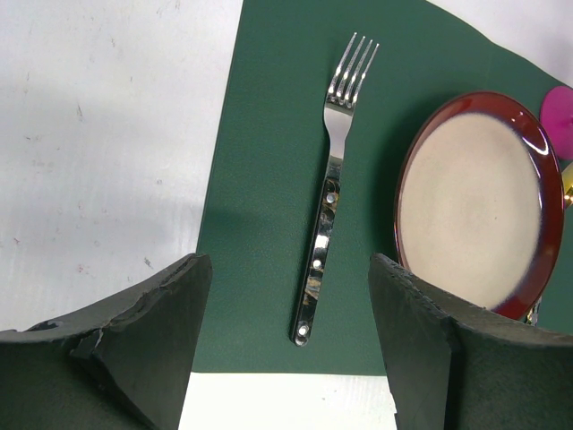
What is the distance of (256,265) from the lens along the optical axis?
0.762 feet

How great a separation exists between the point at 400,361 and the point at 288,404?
169mm

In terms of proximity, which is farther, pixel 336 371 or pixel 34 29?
pixel 336 371

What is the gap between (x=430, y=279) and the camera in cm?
28.0

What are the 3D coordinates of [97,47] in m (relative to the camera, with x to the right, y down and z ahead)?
(-0.105, -0.094, 0.192)

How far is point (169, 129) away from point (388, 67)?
0.171 meters

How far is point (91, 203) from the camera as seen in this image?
0.194 m

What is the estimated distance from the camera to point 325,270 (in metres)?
0.252

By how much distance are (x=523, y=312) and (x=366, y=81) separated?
24.1 cm

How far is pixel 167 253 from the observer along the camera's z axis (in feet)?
0.691

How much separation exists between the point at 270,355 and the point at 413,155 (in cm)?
17.5

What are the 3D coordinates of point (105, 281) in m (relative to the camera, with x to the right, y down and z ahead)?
(-0.103, 0.036, 0.198)

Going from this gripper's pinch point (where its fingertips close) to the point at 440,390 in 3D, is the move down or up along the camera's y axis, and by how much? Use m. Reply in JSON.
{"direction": "down", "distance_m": 0.020}

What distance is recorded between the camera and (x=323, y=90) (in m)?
0.247

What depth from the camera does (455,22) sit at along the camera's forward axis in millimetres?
294

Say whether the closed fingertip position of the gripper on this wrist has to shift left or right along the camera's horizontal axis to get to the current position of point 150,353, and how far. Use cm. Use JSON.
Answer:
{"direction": "left", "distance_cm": 3.5}

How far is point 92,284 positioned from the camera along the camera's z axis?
7.69 inches

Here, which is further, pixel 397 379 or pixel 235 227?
pixel 235 227

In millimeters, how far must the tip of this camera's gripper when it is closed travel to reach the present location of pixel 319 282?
97

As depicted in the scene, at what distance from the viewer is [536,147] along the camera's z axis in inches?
12.42

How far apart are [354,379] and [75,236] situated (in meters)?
0.216

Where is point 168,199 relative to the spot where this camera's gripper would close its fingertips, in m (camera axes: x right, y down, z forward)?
(-0.071, -0.030, 0.060)

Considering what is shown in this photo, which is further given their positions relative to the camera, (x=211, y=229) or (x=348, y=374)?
(x=348, y=374)

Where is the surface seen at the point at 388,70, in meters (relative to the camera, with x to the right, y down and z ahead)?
(0.078, -0.114, 0.268)

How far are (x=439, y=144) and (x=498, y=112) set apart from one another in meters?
0.069

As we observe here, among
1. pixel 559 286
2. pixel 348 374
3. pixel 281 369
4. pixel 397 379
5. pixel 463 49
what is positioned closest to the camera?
pixel 397 379

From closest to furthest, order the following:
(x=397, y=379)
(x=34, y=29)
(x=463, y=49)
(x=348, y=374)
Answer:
(x=397, y=379) < (x=34, y=29) < (x=348, y=374) < (x=463, y=49)
